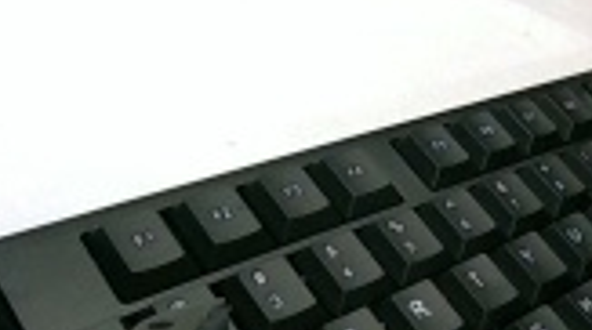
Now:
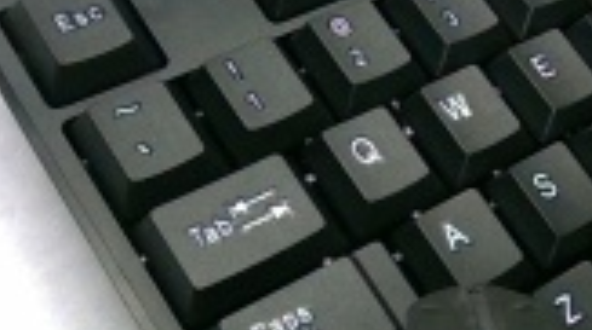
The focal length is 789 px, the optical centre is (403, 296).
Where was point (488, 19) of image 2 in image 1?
[307, 301]
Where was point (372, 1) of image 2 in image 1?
[209, 286]
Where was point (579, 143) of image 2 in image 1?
out of view
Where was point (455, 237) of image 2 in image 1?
out of view
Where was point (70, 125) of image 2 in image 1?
out of view
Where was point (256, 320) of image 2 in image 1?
out of view
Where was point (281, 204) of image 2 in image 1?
out of view
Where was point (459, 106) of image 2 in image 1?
out of view
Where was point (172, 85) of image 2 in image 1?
out of view
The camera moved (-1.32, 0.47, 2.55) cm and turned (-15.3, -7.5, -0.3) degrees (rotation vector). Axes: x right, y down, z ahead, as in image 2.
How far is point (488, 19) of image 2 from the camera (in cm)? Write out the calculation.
Same point in image 1: (307, 301)
Lens distortion: small
Corrected for the turn = (307, 301) rotated by (15.3, 7.5, 0.3) degrees = (410, 86)
Parallax in x = 410 - 488 = -78 px
Pixels from centre = 410 - 403 = 7 px
Depth = (focal length × move right - pixels from centre × move ahead) / parallax = (789 × (-1.32) - 7 × 2.55) / (-78) = (-1041.48 - 17.85) / (-78) = -1059.33 / (-78) = 13.6 cm
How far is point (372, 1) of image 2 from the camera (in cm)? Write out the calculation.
Same point in image 1: (209, 286)
Lens distortion: small
Corrected for the turn = (209, 286) rotated by (15.3, 7.5, 0.3) degrees = (311, 71)
Parallax in y = 71 - 1 = 70 px
Pixels from centre = 71 - 296 = -225 px
Depth = (focal length × move down - pixels from centre × move ahead) / parallax = (789 × 0.47 - (-225) × 2.55) / 70 = (370.83 - (-573.75)) / 70 = 944.58 / 70 = 13.5 cm
